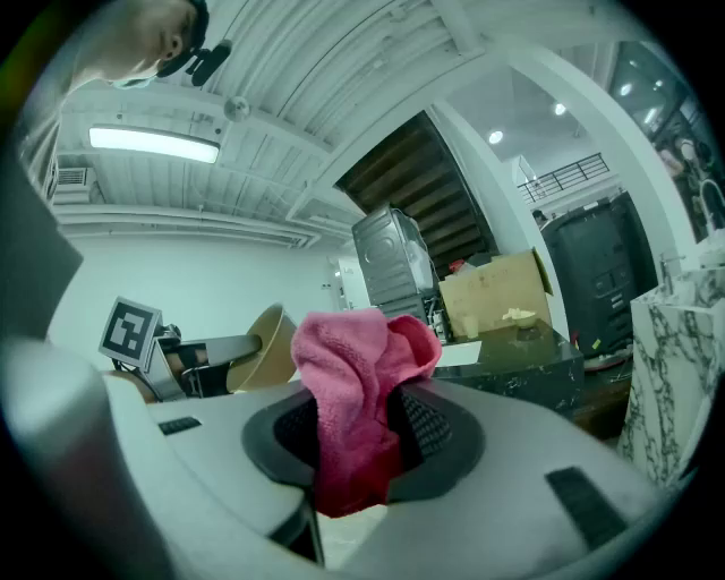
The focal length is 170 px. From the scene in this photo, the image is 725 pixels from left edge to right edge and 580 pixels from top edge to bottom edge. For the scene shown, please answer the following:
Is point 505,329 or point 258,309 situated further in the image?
point 258,309

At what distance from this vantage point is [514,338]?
1.707 feet

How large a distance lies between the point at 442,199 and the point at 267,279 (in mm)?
2617

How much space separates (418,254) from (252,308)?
214.8 centimetres

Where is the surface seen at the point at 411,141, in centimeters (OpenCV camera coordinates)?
(50.8, -154.3, 144.7)

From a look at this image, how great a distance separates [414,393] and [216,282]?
2.585 m

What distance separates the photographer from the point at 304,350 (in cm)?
8.4

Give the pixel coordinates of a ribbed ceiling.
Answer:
(341, 69)

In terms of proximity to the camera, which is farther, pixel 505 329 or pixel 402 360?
pixel 505 329

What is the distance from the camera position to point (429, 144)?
1477 millimetres

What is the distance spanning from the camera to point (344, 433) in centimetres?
7.5

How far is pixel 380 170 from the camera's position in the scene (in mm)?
1802

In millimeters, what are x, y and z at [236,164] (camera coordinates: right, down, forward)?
(-1345, -1293, 1325)

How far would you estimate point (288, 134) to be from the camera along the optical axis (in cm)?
113.0

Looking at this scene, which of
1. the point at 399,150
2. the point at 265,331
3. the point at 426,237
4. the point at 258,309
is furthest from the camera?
the point at 426,237

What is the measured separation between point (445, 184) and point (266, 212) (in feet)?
8.220

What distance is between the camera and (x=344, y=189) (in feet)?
6.630

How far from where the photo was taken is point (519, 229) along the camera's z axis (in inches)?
32.02
